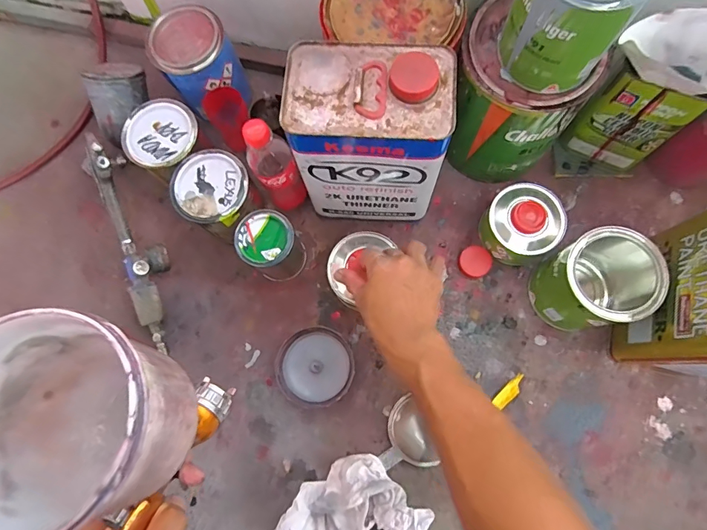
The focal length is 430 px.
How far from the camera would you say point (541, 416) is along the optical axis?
0.574 m

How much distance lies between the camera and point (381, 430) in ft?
1.887

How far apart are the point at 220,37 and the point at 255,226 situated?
27.0 centimetres

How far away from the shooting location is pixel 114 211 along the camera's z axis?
1.937ft

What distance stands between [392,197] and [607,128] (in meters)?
0.315

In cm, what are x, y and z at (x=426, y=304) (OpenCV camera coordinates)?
(7.6, 4.1, 44.1)

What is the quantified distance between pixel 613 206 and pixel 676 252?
167 mm

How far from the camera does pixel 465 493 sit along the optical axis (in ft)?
1.013

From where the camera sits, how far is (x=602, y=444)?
0.560 m

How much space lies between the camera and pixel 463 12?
48.6 cm

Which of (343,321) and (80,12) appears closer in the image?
(343,321)

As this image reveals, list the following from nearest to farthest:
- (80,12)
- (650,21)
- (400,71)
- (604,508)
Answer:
(400,71)
(650,21)
(604,508)
(80,12)

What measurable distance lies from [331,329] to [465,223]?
0.257 metres

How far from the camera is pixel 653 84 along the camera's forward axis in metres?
0.491

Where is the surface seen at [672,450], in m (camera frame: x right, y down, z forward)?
(0.416, 0.243, 0.555)

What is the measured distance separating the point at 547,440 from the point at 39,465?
55.7cm

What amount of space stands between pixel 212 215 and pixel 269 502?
384 mm

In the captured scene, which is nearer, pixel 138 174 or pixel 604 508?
pixel 604 508

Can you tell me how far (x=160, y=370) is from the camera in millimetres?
220

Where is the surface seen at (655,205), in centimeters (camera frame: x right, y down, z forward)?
(45.1, -8.9, 63.5)

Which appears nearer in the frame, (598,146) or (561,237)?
(561,237)

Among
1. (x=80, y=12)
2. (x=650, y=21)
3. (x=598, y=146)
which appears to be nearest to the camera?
(x=650, y=21)

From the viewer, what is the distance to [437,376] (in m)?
0.371
